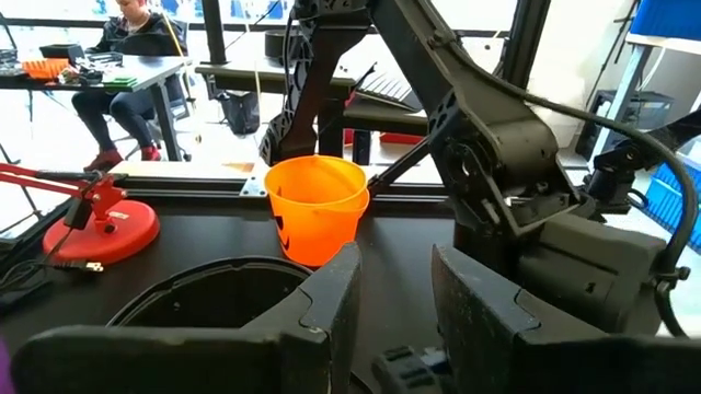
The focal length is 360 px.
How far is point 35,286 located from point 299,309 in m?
0.563

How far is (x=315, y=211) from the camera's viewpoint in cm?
44.3

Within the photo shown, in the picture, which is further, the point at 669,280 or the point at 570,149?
the point at 570,149

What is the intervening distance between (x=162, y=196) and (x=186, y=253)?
0.554 feet

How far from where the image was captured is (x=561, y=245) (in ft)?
0.704

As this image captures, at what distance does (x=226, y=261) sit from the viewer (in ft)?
1.039

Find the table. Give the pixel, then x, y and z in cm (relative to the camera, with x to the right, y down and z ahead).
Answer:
[122, 66], at (-126.8, -73.6, 192.1)

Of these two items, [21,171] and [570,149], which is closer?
[21,171]

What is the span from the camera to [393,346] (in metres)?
0.404

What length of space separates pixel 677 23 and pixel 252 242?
2.321 m

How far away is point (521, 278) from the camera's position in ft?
0.765

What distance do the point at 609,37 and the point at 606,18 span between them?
158 millimetres

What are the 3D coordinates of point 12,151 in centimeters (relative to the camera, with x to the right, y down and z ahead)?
(-244.1, -35.1, 251.4)

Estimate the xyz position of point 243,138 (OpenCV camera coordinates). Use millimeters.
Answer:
(-937, -530, 3017)

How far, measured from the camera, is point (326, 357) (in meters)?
0.062

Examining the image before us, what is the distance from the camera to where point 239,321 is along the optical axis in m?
0.341

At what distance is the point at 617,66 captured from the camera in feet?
9.442

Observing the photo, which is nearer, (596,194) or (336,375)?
(336,375)
